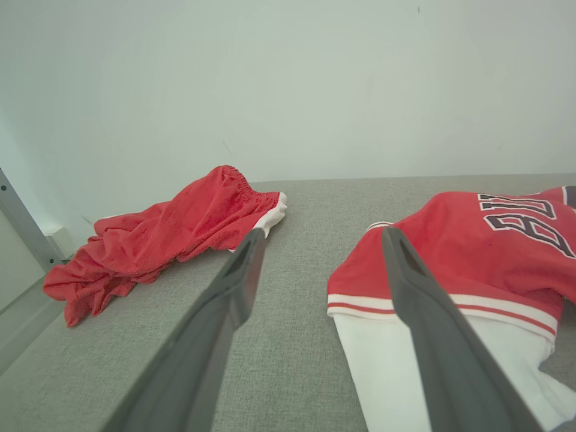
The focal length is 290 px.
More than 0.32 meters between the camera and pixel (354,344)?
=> no
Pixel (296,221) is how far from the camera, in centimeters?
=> 37.0 centimeters
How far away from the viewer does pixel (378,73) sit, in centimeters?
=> 56.3 centimeters
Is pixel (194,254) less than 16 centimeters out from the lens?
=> no
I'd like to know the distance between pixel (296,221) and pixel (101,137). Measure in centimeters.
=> 64.8 centimeters
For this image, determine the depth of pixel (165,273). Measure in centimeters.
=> 32.9 centimeters
